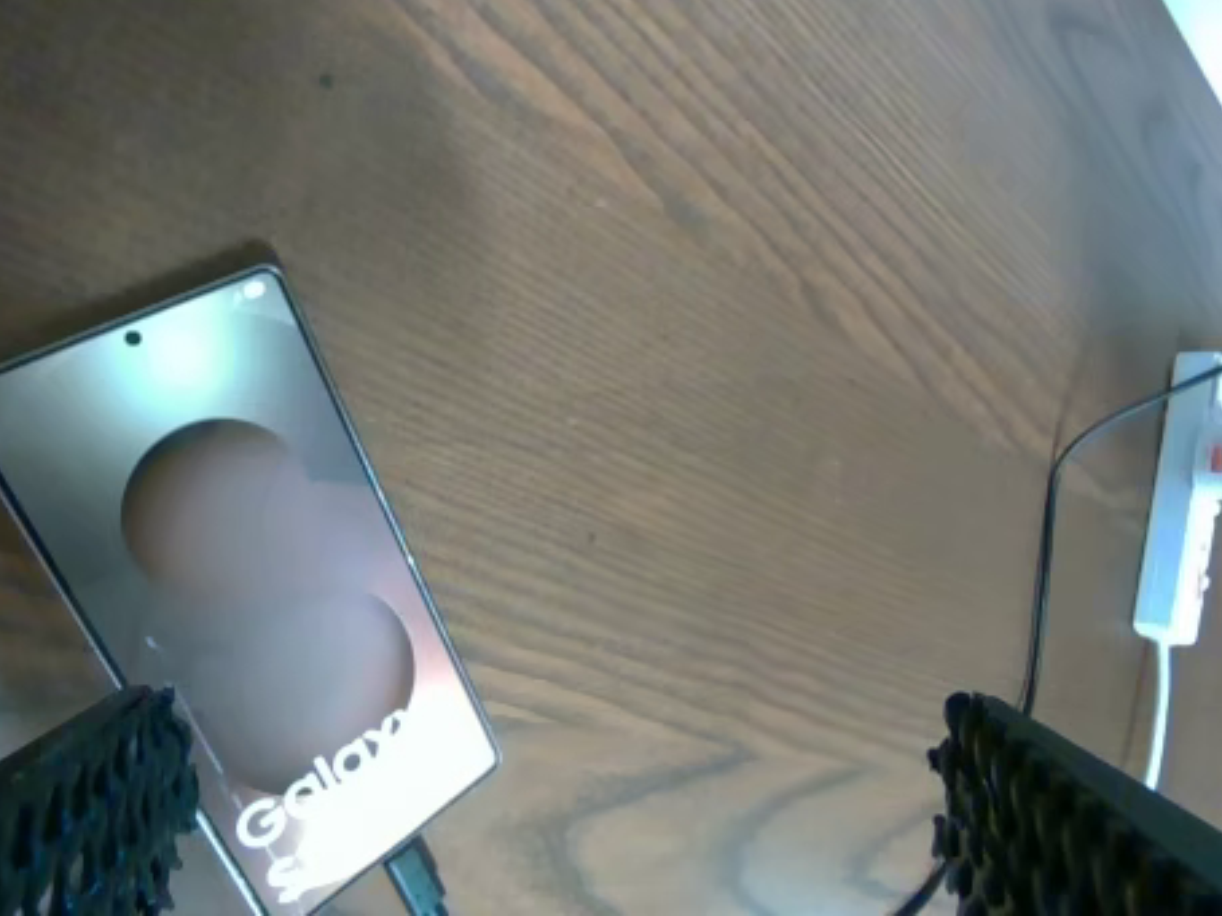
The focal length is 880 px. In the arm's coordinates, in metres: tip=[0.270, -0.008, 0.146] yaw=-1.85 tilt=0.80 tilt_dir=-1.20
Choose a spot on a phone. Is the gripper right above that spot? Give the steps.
Phone: pixel (162, 433)
Going straight down, the gripper lands at: (193, 566)
Offset right in the picture ≈ -0.008 m
Offset up in the picture ≈ 0.032 m
Picture right, in the arm's axes = (cos(yaw), sin(yaw)) = (cos(-1.85), sin(-1.85)) = (-0.276, -0.961)
Picture up, in the arm's axes = (-sin(yaw), cos(yaw)) = (0.961, -0.276)
Move = offset right × picture right + offset up × picture up = -0.008 × (-0.276, -0.961) + 0.032 × (0.961, -0.276) = (0.033, -0.001) m
Goal = tip + move = (0.270, -0.008) + (0.033, -0.001) = (0.303, -0.009) m
Length of the move = √(0.033² + (-0.001)²) = 0.033 m
Lined up (within 0.02 m)? 0.033 ≥ 0.02, so no
